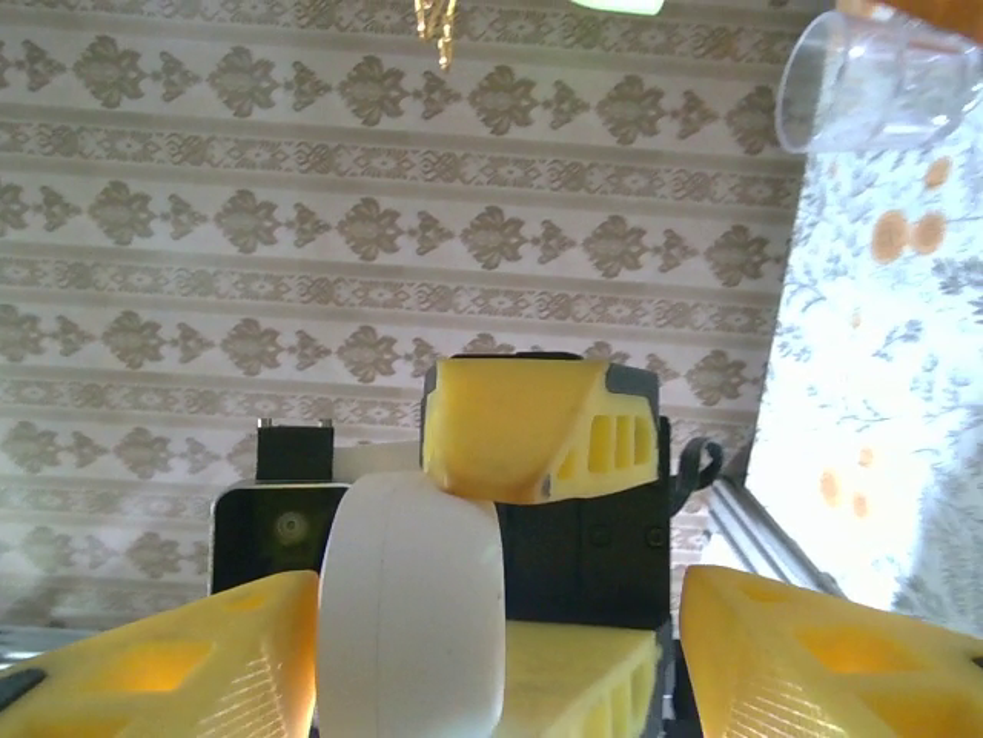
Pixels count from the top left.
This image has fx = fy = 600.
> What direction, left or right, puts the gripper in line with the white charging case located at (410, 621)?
left
